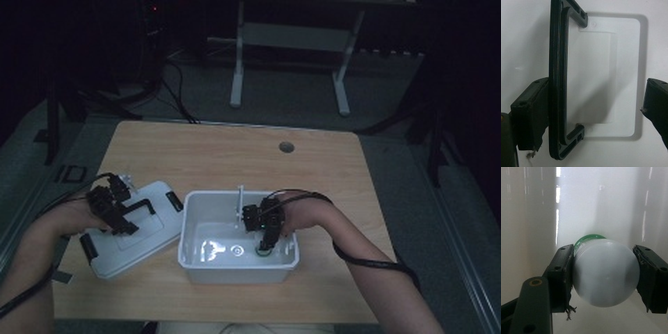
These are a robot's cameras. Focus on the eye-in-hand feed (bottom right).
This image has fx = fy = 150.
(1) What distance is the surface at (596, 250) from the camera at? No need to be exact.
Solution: 84 mm.
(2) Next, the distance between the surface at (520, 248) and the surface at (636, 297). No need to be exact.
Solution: 145 mm.
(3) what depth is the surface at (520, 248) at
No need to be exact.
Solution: 169 mm.
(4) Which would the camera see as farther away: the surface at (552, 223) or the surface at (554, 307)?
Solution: The surface at (552, 223).
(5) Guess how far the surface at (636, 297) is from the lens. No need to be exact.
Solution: 176 mm.
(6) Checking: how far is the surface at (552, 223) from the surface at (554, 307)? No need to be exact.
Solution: 102 mm.
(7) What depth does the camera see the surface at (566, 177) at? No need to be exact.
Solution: 147 mm.
